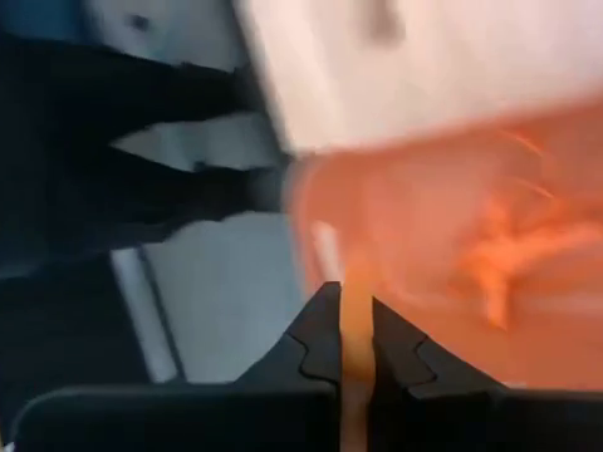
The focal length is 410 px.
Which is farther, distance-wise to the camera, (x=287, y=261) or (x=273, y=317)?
(x=273, y=317)

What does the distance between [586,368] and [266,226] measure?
129.8 cm

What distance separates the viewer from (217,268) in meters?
1.65

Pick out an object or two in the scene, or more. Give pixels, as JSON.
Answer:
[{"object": "thin orange band", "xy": [357, 313]}]

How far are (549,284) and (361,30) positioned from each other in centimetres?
15.8

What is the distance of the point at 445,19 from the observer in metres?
0.19

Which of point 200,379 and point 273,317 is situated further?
point 200,379

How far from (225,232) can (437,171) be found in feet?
4.64

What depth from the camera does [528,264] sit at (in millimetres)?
178

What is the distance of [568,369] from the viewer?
0.15 m

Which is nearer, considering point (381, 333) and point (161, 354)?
point (381, 333)

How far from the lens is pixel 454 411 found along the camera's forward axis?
4.5 cm

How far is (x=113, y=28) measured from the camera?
5.386 ft

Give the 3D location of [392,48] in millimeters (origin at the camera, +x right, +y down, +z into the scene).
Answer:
(47, -92, 210)

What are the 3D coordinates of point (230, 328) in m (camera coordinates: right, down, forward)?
(-0.293, 0.424, 1.690)

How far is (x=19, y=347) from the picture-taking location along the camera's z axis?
1.63 m

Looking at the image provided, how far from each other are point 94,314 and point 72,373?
26.3 cm

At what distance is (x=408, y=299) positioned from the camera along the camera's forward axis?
0.23 metres
